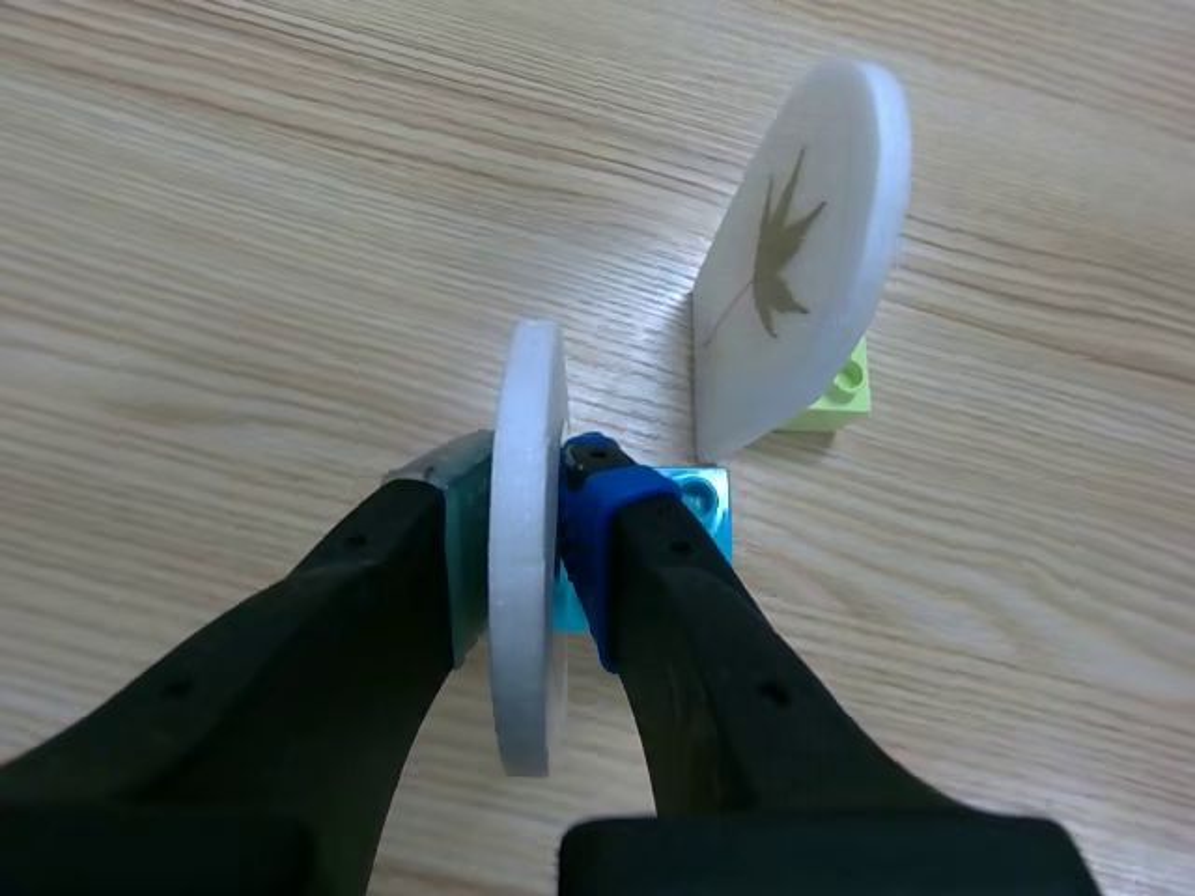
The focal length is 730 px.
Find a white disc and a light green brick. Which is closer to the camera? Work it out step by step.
White disc: pixel (529, 661), depth ≈ 9.4 cm
Light green brick: pixel (844, 402), depth ≈ 18.3 cm
Depths: 9.4 < 18.3
Closer to the camera: white disc
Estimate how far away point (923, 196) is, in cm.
22.5
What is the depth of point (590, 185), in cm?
21.2
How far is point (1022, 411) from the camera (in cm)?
21.2
